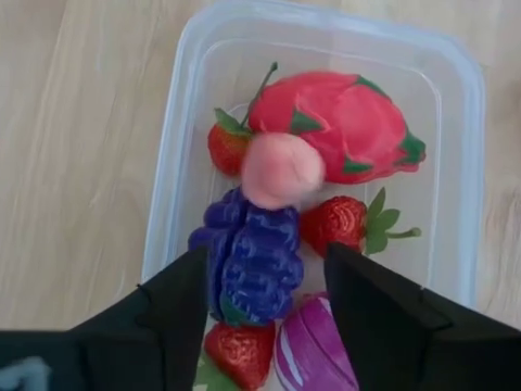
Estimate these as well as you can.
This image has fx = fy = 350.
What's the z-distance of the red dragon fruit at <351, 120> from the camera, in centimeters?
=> 13.7
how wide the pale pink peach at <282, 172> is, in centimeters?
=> 3.1
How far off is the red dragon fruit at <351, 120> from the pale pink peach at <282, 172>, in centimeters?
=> 3.6
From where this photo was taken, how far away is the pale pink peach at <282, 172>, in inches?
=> 5.1
